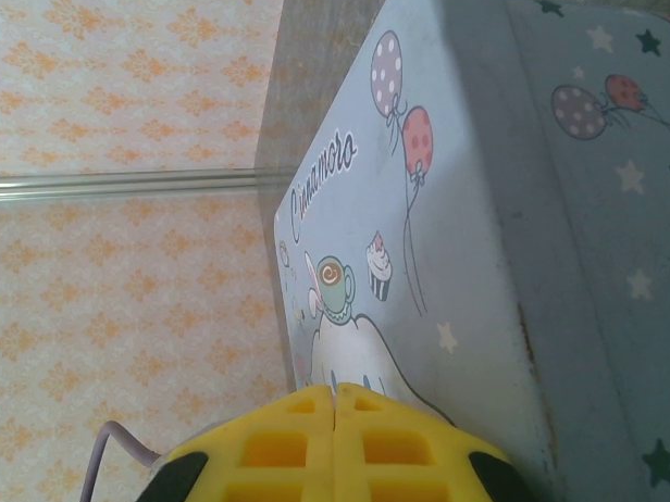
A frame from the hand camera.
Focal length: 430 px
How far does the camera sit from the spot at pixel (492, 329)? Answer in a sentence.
It's 7cm away.
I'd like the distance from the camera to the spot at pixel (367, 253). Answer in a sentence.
It's 12cm away.
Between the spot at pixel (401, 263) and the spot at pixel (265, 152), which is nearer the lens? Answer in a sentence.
The closer one is the spot at pixel (401, 263).
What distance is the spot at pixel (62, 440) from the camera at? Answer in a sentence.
Its depth is about 64cm.
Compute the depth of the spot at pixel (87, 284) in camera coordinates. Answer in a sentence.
Its depth is about 72cm.
